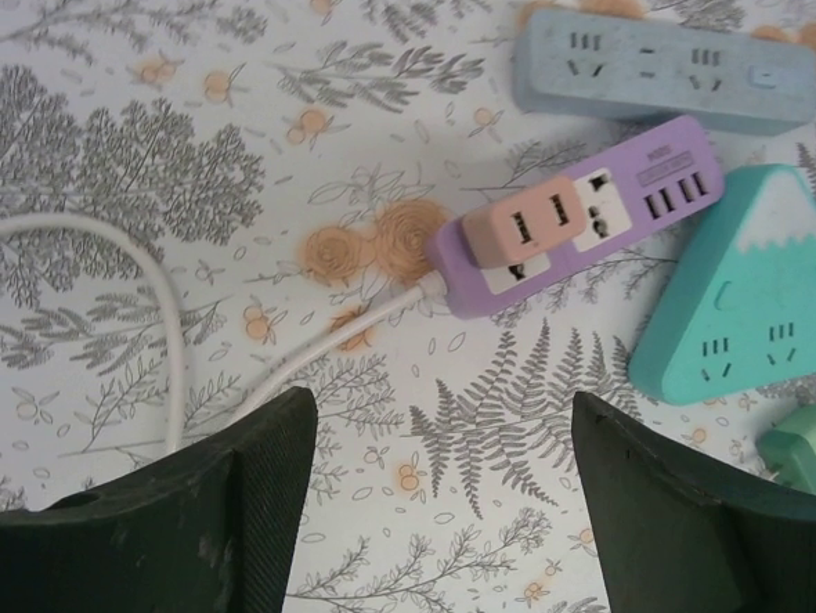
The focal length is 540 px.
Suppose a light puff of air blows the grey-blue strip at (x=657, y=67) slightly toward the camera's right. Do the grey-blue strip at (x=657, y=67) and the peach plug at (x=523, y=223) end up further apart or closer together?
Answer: further apart
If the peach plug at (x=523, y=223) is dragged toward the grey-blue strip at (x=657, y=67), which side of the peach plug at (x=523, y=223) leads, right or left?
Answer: right
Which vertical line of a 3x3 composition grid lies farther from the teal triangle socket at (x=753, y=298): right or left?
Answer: left
